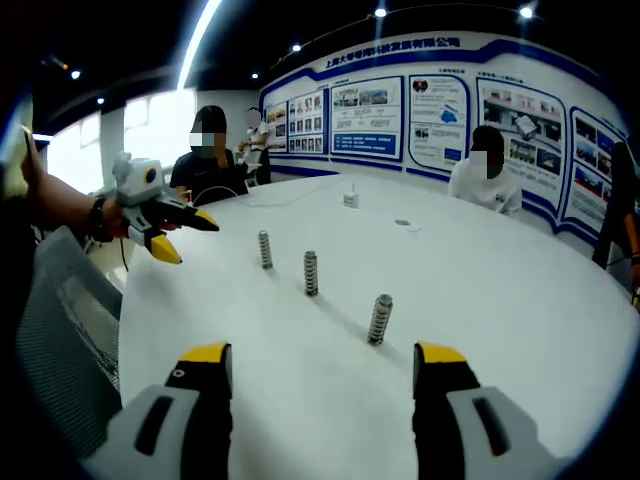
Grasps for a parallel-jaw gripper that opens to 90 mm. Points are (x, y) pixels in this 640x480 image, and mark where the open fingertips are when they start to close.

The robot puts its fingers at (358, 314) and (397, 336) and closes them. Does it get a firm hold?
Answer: Yes

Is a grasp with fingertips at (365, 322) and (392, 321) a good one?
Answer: Yes

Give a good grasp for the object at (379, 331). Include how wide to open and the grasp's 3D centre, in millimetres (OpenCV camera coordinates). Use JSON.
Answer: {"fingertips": [[373, 305], [387, 343]], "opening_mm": 50, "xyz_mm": [52, 71, 182]}

